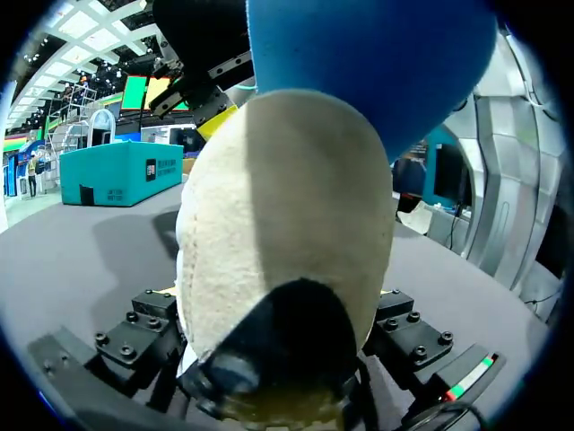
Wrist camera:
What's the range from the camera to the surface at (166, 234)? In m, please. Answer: 0.224 m
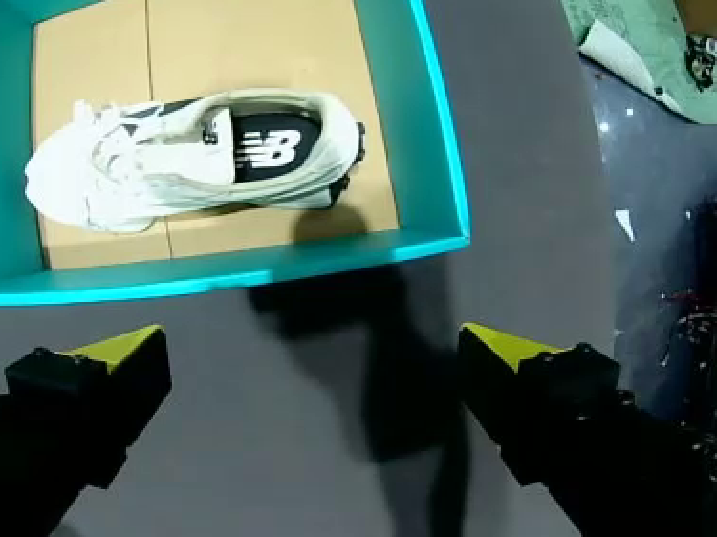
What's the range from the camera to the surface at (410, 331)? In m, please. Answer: 0.395 m
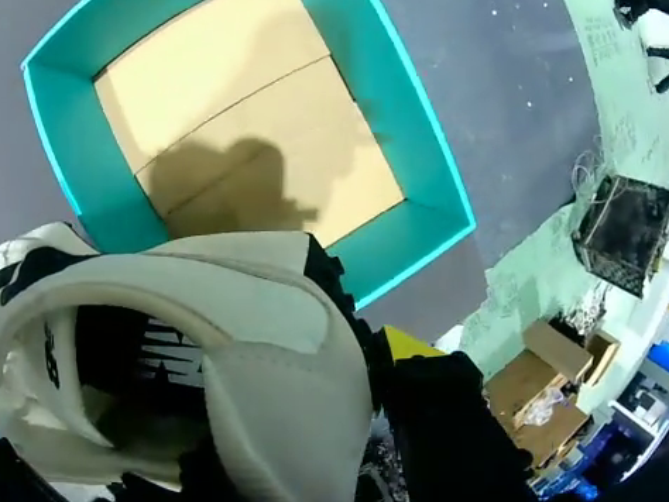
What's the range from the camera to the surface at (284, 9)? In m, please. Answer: 0.262 m
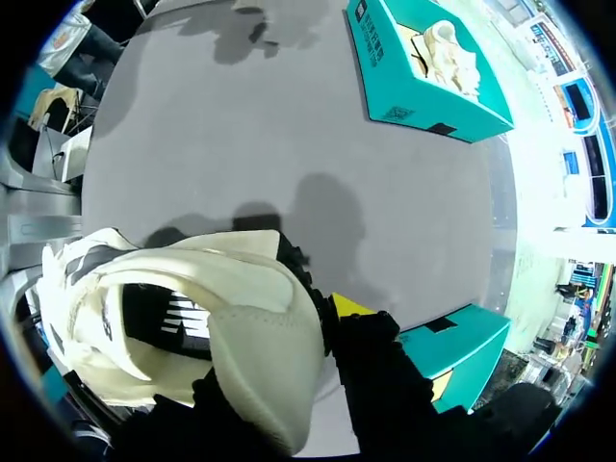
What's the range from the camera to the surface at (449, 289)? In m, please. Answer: 0.347 m
